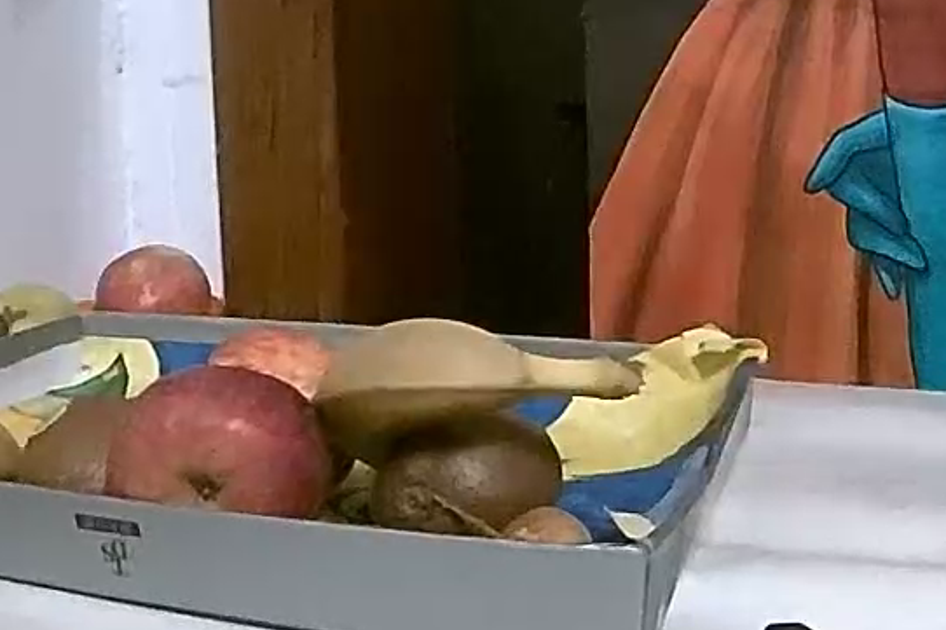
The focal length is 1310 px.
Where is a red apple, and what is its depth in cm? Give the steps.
Location: (212, 438)
Edge pixels: (119, 426), (327, 449)
Span in the image = √((327 - 119)² + (449 - 426)²) = 209 px
Real span ≈ 6.5 cm
Distance = focal length × real span / span in the image = 1310 × 6.5 / 209 = 40.7 cm
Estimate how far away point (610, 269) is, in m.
0.929
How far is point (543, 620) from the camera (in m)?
0.345
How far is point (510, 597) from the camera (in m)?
0.346
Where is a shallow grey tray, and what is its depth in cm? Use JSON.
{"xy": [522, 602], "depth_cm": 34.6}
